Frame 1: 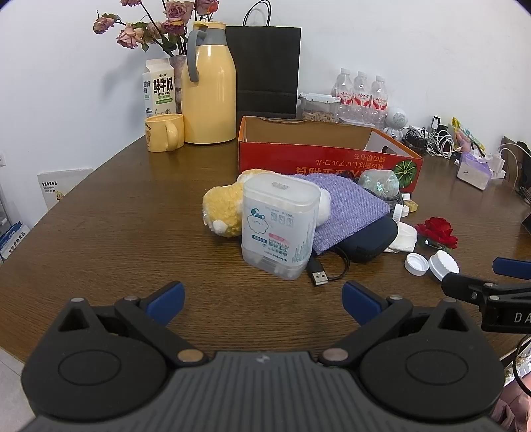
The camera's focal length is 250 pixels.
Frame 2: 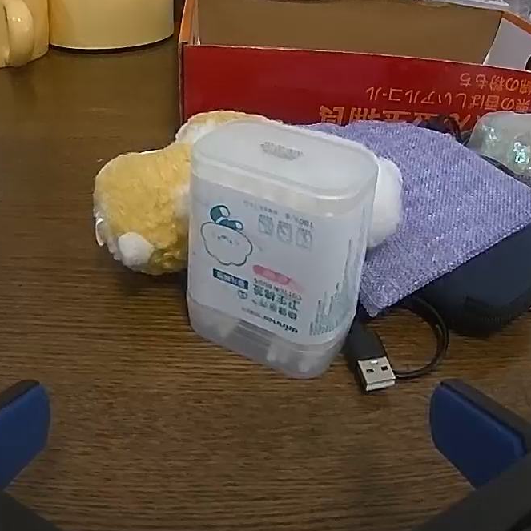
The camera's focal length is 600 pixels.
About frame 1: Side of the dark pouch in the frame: right.
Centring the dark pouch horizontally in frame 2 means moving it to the left.
